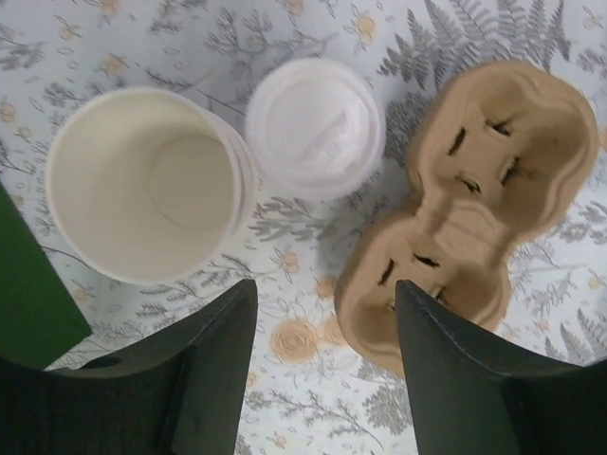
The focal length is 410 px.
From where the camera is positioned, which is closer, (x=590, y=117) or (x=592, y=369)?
(x=592, y=369)

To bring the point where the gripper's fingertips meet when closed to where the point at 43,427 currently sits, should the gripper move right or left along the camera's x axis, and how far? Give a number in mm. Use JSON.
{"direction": "left", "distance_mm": 37}

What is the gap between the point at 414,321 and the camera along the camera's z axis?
112 millimetres

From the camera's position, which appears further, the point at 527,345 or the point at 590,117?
the point at 527,345

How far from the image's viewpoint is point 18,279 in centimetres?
30.8

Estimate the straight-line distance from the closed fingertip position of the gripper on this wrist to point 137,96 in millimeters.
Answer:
123

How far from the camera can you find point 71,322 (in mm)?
334

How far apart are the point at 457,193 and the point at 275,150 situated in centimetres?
12.4

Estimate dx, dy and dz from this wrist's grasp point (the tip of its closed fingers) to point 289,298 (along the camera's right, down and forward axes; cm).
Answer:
(-2.0, 3.9, 19.4)

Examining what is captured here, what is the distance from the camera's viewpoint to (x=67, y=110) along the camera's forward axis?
327mm

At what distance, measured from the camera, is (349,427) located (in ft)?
1.173

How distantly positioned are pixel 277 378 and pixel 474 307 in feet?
0.586

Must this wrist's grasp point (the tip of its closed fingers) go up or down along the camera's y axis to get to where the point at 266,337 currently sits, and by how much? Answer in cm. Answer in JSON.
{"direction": "down", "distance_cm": 7.3}

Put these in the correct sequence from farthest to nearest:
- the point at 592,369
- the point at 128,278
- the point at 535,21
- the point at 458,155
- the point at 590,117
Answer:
the point at 535,21, the point at 458,155, the point at 590,117, the point at 128,278, the point at 592,369

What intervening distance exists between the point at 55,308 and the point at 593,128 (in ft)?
1.315

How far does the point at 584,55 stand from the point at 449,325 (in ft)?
1.093

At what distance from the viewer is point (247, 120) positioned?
26.9 cm

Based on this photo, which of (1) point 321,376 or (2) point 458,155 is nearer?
(2) point 458,155

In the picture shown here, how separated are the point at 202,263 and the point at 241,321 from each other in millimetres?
75

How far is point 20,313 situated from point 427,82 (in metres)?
0.343

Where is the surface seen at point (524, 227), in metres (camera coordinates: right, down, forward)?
(0.145, 0.000, 0.256)

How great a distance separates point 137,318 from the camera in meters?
0.348

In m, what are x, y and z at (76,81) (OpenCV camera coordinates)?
(-0.173, -0.112, 0.324)

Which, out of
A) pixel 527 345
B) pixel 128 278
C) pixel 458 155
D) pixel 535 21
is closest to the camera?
pixel 128 278

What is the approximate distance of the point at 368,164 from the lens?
0.271m

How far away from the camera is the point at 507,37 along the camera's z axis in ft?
1.024

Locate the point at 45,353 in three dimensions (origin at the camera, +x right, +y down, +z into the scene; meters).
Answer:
(-0.181, 0.088, 0.297)
